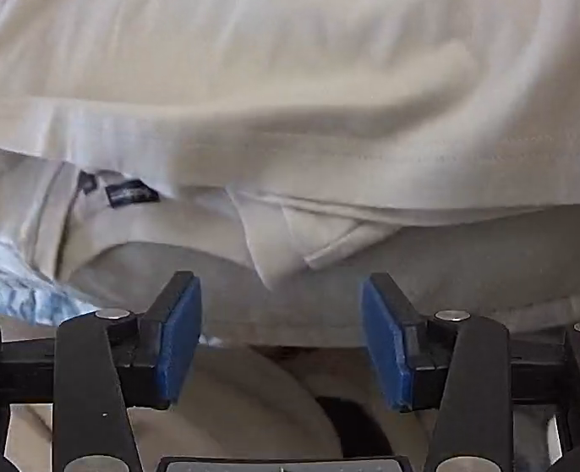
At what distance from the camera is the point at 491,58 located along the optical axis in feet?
0.615

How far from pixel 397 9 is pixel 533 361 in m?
0.151

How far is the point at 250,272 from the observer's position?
0.833 ft

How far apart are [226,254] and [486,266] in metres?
0.098

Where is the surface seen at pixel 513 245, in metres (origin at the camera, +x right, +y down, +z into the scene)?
(0.076, 0.005, 0.206)

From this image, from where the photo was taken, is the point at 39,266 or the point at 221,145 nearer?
the point at 221,145

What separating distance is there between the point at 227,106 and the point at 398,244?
0.083 m

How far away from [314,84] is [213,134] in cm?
4.5

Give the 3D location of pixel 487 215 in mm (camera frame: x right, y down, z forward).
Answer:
(65, -6, 202)

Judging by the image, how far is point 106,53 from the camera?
0.981 ft

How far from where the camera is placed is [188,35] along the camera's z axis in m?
0.264

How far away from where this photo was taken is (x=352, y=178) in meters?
0.214

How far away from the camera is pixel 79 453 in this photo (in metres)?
0.064

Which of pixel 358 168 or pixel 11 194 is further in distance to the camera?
pixel 11 194

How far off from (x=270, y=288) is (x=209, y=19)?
11.8 centimetres

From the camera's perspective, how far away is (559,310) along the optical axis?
0.210 metres

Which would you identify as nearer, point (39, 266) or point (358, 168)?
point (358, 168)

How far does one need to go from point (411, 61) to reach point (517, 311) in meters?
0.096

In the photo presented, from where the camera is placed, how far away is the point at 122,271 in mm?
289

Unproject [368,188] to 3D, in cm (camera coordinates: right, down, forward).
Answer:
(2.6, -1.6, 21.2)

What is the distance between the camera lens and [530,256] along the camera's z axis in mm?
205
